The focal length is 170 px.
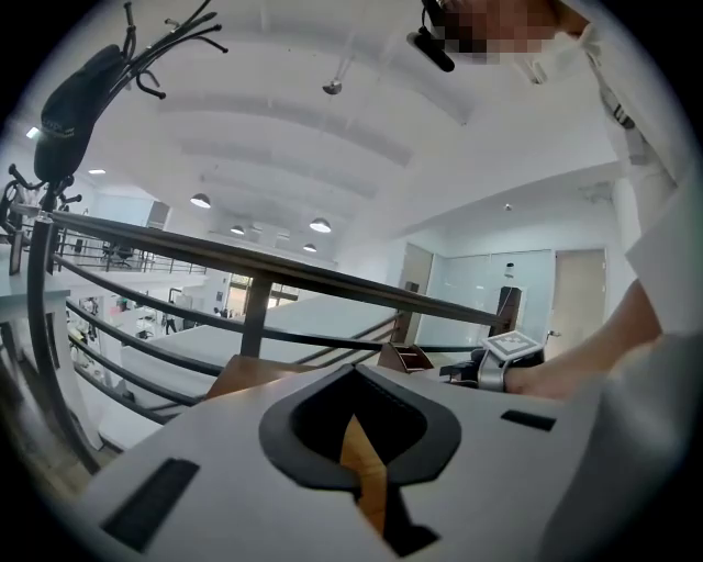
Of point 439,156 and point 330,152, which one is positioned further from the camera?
point 330,152

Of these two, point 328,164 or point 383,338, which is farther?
point 328,164

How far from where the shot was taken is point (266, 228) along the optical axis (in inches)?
238.44

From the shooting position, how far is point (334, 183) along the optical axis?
4.154 m

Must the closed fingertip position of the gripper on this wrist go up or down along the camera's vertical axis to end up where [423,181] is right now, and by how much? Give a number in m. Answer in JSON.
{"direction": "up", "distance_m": 1.765}

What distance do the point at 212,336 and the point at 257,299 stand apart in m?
1.796

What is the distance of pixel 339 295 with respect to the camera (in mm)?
537

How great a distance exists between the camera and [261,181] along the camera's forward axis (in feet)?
14.083

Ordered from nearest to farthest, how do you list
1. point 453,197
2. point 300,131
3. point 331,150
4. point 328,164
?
point 453,197 < point 300,131 < point 331,150 < point 328,164

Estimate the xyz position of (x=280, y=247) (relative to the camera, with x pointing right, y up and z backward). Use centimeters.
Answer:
(-296.9, 144.9, -647.7)

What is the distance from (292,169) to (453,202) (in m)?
3.987

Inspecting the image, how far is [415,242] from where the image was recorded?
13.089ft

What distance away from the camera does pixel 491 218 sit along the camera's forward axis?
8.952ft

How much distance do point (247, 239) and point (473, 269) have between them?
7.778 meters

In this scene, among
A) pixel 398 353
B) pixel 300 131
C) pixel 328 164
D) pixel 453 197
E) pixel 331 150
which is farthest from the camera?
pixel 328 164

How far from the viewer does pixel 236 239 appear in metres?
5.886

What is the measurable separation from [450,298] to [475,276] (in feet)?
2.697

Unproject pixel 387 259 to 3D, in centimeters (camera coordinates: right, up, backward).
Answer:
(77.9, 51.7, -367.5)

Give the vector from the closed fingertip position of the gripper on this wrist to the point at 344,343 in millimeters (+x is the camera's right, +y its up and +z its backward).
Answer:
(-39, -173, -490)

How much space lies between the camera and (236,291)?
706.8 cm

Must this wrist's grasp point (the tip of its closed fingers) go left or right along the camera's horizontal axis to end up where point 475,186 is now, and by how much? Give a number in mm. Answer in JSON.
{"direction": "right", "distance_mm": 1375}

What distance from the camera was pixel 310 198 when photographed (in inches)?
194.97

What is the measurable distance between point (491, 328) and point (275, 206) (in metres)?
6.949

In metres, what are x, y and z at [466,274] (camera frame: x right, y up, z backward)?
(2.717, 0.181, -3.526)

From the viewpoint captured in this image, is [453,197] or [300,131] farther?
[300,131]

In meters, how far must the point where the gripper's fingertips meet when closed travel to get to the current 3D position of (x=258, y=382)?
0.374

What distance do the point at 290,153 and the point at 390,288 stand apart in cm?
435.1
